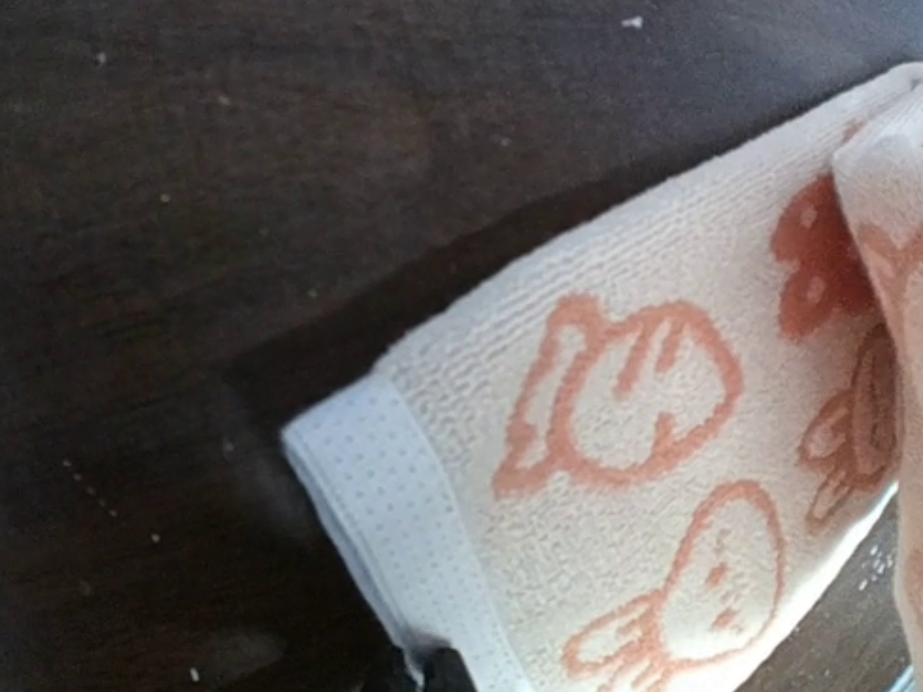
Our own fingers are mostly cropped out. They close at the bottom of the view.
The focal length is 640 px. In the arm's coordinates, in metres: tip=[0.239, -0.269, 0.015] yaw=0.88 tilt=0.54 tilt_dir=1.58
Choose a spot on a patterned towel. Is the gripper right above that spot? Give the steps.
Patterned towel: at (599, 483)
Going straight down, the gripper lands at: (398, 650)
Gap right in the picture ≈ 0.033 m
Gap up in the picture ≈ 0.028 m
Picture right, in the arm's axes = (cos(yaw), sin(yaw)) = (cos(0.88), sin(0.88)) = (0.637, 0.771)
Picture up, in the arm's axes = (-sin(yaw), cos(yaw)) = (-0.771, 0.637)
Move = gap right · picture right + gap up · picture up = 0.033 · (0.637, 0.771) + 0.028 · (-0.771, 0.637) = (-0.001, 0.043) m
Goal = tip + move = (0.239, -0.269) + (-0.001, 0.043) = (0.238, -0.226) m
Distance to move = √((-0.001)² + 0.043²) = 0.043 m
Lined up (within 0.02 m)? 0.043 ≥ 0.02, so no
